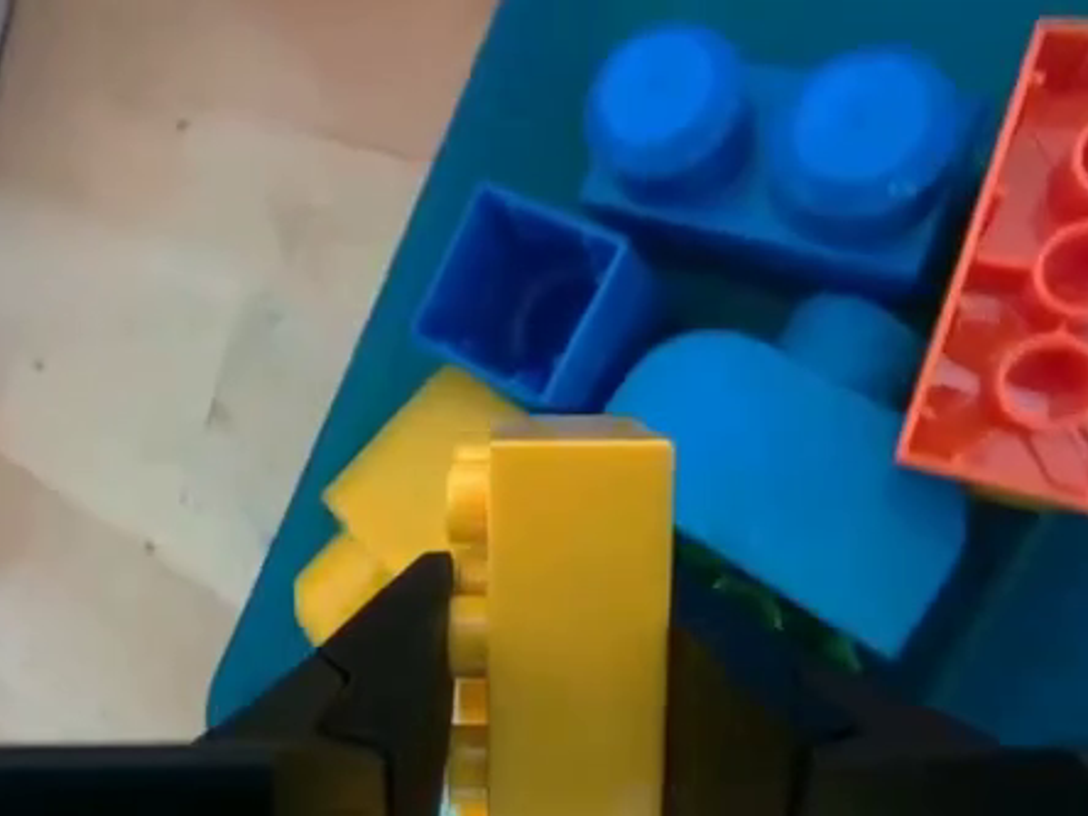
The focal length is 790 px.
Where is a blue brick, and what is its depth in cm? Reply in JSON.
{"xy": [540, 309], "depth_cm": 14.9}
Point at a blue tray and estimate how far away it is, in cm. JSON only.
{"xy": [1079, 604], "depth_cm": 11.4}
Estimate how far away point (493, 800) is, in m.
0.09
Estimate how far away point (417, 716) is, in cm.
6.8
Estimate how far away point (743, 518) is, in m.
0.13
